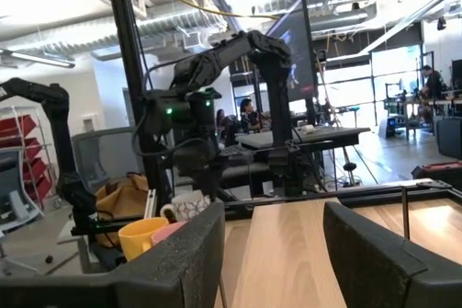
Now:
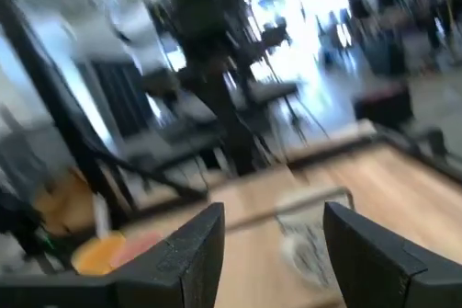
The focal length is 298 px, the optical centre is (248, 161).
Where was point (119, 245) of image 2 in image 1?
[161, 226]
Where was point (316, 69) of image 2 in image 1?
[377, 139]
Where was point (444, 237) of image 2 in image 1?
out of view
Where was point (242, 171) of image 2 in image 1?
[289, 194]
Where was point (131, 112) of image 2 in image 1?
hidden
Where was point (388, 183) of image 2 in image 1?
[445, 231]
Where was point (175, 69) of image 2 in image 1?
moved
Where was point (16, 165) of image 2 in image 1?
[88, 161]
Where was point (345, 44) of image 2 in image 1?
[413, 119]
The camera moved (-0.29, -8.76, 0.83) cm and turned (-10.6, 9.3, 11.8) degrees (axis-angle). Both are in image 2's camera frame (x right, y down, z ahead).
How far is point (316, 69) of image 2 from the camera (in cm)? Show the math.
Match in image 1: (377, 139)
Lens distortion: small
Corrected for the turn = (377, 139) rotated by (10.6, -9.3, -11.8) degrees = (314, 64)
Parallax in y = 64 - 69 = -5 px, too small to triangulate
Estimated depth: about 404.1 cm
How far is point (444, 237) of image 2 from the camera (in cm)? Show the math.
Match in image 1: out of view, so can't triangulate
Estimated depth: about 42.8 cm
